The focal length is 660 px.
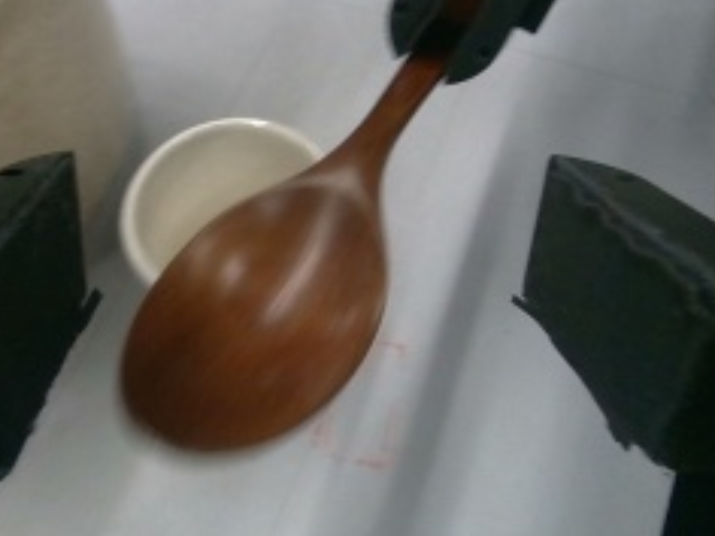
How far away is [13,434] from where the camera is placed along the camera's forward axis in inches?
3.23

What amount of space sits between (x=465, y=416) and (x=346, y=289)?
12.1 cm

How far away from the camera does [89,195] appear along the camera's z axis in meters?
0.234

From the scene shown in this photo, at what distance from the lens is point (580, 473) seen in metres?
0.226

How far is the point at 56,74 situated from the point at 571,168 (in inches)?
6.07

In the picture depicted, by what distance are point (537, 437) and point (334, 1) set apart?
0.702 ft

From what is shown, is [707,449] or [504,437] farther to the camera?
[504,437]

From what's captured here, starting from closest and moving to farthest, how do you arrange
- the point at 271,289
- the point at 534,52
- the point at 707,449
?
the point at 707,449
the point at 271,289
the point at 534,52

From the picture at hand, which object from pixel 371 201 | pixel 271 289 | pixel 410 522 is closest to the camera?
pixel 271 289

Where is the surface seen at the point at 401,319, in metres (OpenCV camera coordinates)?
(0.015, 0.019, 0.247)

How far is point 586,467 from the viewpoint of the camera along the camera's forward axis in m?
0.226

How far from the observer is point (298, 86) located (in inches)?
11.51

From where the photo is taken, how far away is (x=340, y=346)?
133 millimetres

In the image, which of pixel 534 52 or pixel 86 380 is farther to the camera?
pixel 534 52

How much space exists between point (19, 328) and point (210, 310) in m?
0.038

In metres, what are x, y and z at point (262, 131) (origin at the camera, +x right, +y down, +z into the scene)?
(-0.030, -0.042, 0.199)

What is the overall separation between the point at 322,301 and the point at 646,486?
0.155 meters

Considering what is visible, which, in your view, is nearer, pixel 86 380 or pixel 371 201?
pixel 371 201

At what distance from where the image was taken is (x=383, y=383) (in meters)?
0.237

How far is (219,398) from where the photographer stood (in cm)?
12.6

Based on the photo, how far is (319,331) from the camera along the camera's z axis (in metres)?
0.124

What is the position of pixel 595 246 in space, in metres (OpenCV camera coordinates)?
(0.033, -0.003, 0.097)

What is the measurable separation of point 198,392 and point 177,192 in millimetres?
99
